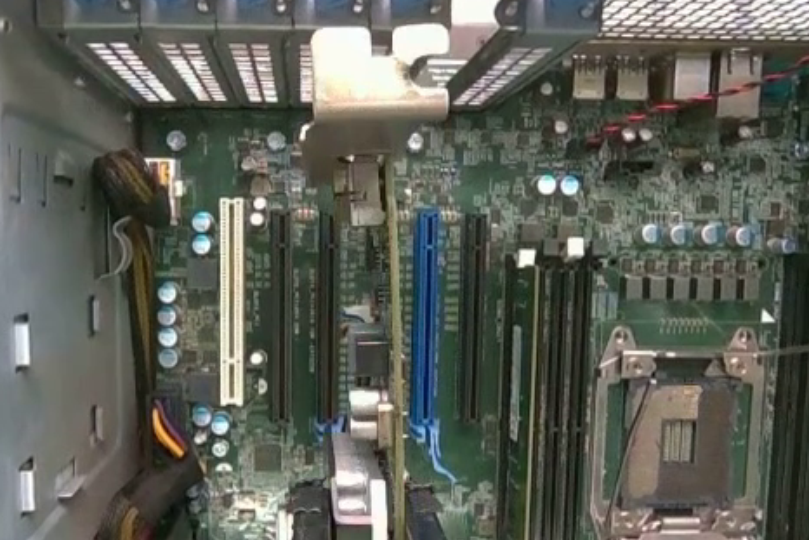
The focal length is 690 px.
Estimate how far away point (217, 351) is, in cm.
29.4
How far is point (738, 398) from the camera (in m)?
0.301
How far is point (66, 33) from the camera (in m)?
0.182
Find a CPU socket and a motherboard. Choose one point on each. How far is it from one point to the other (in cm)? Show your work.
CPU socket: pixel (676, 410), depth ≈ 30.0 cm
Motherboard: pixel (613, 263), depth ≈ 29.5 cm
Gap in the image plane ≈ 7.1 cm
Depth gap = 30.0 − 29.5 = 0.5 cm
Straight-line distance = √(gap in the image plane² + depth gap²) = √(7.1² + 0.5²) = 7.1 cm
